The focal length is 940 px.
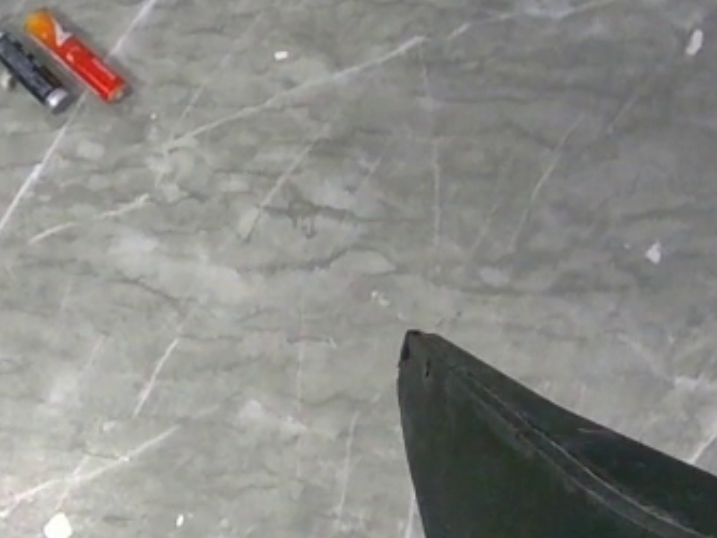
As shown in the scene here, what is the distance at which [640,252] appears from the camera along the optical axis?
318 millimetres

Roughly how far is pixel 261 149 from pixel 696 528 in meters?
0.253

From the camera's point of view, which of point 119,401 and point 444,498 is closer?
point 444,498

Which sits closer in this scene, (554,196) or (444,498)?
(444,498)

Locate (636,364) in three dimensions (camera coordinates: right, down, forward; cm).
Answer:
(8.4, 2.9, 31.9)

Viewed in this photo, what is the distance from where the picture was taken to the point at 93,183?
0.317m

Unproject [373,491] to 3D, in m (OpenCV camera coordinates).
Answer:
(0.003, 0.073, 0.319)

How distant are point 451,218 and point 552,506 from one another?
22.5 cm

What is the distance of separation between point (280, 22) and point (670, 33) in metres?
0.123

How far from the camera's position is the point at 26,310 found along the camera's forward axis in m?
0.318

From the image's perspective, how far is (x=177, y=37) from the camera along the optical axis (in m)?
0.317

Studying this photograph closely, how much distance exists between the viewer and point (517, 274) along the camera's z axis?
0.319 meters

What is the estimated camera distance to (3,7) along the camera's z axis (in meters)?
0.316

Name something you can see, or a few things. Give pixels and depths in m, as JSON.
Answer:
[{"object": "batteries", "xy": [89, 69], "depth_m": 0.307}]

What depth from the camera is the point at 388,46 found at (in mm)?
317

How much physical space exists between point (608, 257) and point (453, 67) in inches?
3.06

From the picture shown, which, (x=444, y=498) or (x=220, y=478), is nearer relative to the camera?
(x=444, y=498)

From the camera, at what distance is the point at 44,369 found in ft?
1.044
